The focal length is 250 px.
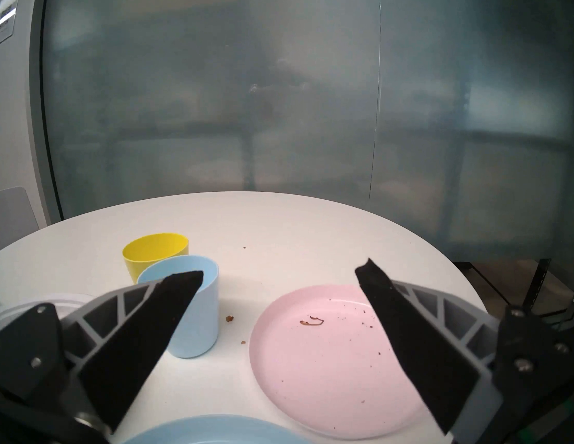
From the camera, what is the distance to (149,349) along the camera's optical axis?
0.246ft

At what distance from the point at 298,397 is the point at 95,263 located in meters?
0.404

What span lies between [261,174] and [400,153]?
1.580 ft

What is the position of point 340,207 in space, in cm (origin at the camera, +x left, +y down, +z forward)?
(-14.6, -3.9, 68.6)

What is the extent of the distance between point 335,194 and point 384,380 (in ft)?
2.361

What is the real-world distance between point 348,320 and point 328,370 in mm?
74

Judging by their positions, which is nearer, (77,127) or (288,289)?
(288,289)

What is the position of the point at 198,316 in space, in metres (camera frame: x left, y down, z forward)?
(0.079, 0.085, 0.219)

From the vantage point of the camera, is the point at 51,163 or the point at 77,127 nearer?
the point at 77,127

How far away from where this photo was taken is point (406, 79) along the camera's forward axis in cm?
72.3

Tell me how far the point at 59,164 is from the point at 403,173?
1.405m

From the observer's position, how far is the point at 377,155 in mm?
824

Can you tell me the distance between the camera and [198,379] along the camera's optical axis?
218 mm

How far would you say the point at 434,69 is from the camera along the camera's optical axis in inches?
27.62

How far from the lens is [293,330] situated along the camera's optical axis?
280 millimetres

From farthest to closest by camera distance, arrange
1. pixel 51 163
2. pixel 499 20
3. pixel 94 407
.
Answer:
pixel 51 163, pixel 499 20, pixel 94 407

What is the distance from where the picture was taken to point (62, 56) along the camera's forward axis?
757mm

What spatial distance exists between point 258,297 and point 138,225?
0.393 m

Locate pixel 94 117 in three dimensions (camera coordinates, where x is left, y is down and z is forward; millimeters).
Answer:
(751, -405, 853)

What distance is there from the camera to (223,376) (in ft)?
0.734

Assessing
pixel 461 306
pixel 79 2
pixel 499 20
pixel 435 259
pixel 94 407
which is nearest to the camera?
pixel 94 407

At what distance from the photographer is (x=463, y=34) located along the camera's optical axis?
645mm
